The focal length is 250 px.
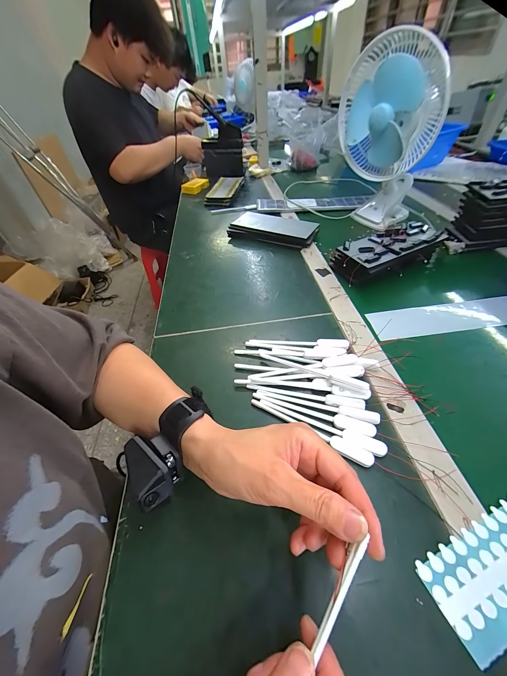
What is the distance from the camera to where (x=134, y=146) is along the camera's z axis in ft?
2.996

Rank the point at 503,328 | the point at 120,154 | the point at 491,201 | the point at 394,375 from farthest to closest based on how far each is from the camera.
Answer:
1. the point at 120,154
2. the point at 491,201
3. the point at 503,328
4. the point at 394,375

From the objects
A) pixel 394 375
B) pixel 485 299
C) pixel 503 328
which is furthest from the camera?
pixel 485 299

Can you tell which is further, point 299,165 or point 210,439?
point 299,165

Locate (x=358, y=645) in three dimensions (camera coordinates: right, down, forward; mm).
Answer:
(76, 223, 184)

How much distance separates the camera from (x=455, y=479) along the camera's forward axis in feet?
0.806

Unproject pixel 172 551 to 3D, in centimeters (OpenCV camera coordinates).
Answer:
(-7.3, 19.3, 22.9)

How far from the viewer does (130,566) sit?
0.222m

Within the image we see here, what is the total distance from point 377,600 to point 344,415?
150 millimetres

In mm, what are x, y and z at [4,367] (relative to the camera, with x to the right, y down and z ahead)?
(-179, 21, 182)

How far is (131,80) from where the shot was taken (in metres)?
0.919

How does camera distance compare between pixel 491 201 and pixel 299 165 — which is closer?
pixel 491 201

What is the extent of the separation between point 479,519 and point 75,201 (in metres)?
2.203

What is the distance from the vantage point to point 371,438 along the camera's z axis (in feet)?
0.899

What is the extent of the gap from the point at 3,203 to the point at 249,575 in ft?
7.093

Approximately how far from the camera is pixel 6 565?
15.7 cm

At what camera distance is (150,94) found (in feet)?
4.594

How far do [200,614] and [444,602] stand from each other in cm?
19.0

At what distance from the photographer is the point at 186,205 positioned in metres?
0.781

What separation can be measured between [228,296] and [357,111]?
0.468m

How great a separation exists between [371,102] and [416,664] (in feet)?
2.518

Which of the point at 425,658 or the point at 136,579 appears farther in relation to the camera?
the point at 136,579

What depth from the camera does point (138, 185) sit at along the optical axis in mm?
1059
